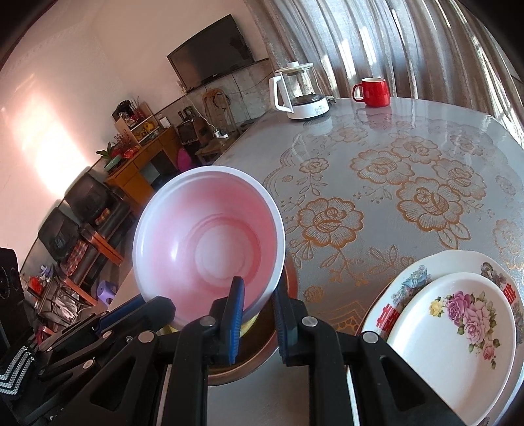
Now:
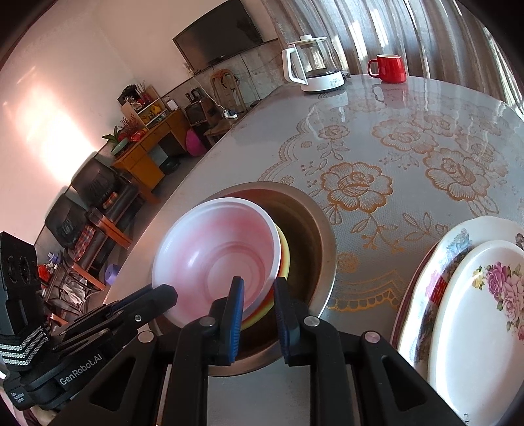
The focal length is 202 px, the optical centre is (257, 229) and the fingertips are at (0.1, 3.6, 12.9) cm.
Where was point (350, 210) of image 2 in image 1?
[322, 246]
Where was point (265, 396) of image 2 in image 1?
[254, 402]
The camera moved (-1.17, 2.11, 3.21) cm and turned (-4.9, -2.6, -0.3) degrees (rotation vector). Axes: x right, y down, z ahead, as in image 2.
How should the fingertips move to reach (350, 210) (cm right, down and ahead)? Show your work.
Same point in image 1: (322, 246)
Lens distortion: too large to triangulate
Depth ≈ 19.8 cm
Right of the camera ≈ 9.9 cm
Down from the camera ≈ -2.0 cm
From the fingertips = (right, down, depth) - fingertips = (9.9, -2.0, 19.8) - (0.1, 3.6, 12.9) = (9.8, -5.6, 6.9) cm
Between the fingers? no
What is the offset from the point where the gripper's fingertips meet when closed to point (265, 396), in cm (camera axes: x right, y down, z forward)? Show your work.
Same point in image 1: (254, 402)
Lens distortion: too large to triangulate
Depth ≈ 12.1 cm
Right of the camera ≈ 0.6 cm
Down from the camera ≈ 13.5 cm
From the fingertips = (right, down, depth) - fingertips = (0.6, 13.5, 12.1) - (0.1, 3.6, 12.9) = (0.5, 9.9, -0.8) cm
Between the fingers? no
